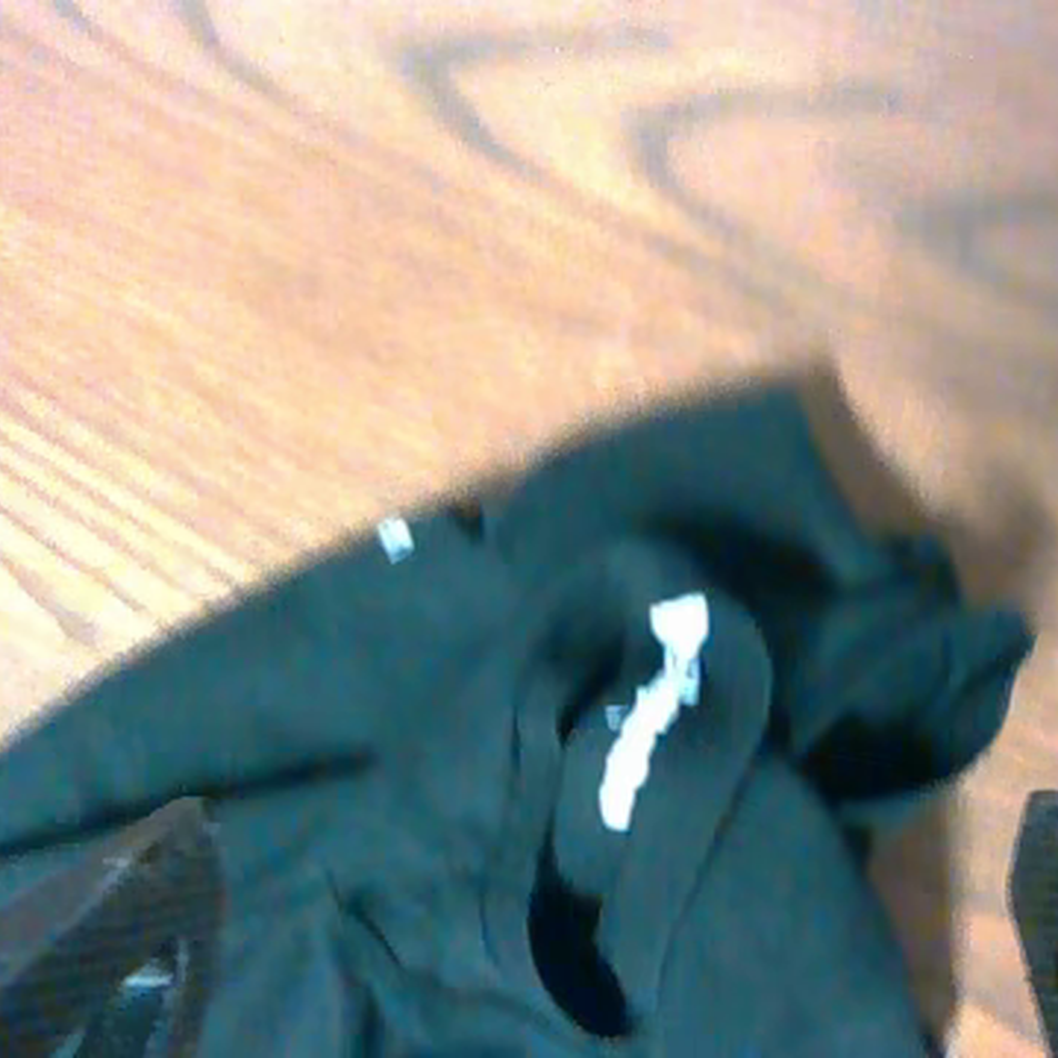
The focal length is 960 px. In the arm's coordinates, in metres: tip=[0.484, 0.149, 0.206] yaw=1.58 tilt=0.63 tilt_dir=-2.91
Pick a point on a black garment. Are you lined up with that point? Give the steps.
Black garment: at (374, 709)
Spot straight below the gripper: (720, 756)
Error right in the picture ≈ -0.115 m
Error up in the picture ≈ 0.013 m
Picture right, in the arm's axes = (cos(yaw), sin(yaw)) = (cos(1.58), sin(1.58)) = (-0.009, 1.000)
Picture up, in the arm's axes = (-sin(yaw), cos(yaw)) = (-1.000, -0.009)
Move = error right * picture right + error up * picture up = -0.115 * (-0.009, 1.000) + 0.013 * (-1.000, -0.009) = (-0.012, -0.115) m
Target = tip + move = (0.484, 0.149) + (-0.012, -0.115) = (0.472, 0.034) m
Distance to move = sqrt((-0.012)^2 + (-0.115)^2) = 0.116 m
Lined up (within 0.02 m)? 0.116 >= 0.02, so no
